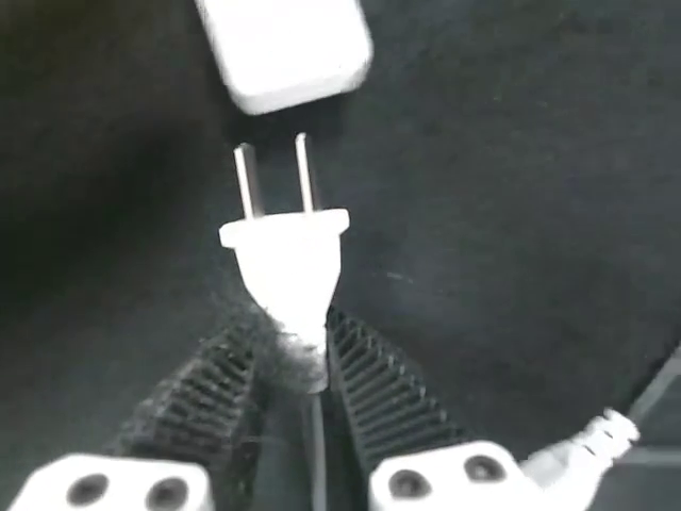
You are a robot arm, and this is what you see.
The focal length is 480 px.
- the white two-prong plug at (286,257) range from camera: 10.6 cm
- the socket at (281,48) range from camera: 10.1 cm
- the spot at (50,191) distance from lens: 11.9 cm
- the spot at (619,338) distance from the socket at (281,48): 12.6 cm
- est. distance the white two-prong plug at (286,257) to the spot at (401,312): 4.4 cm
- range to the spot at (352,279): 13.2 cm
